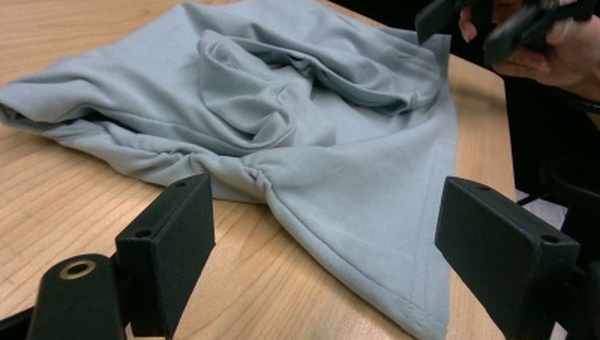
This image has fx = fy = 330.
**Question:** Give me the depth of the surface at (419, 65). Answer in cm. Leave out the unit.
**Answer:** 32.0

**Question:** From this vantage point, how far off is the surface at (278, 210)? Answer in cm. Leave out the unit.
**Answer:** 14.6

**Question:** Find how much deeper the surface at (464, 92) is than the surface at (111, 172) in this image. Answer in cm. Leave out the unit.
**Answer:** 22.4

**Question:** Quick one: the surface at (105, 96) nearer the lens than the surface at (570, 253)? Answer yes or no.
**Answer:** no

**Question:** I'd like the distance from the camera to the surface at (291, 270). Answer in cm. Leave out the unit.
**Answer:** 13.5

